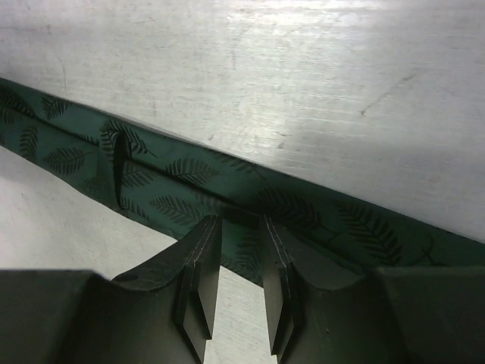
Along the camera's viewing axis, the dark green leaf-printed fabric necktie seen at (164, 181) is 17 cm out.
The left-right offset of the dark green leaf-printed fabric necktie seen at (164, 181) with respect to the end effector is 4 cm to the left.
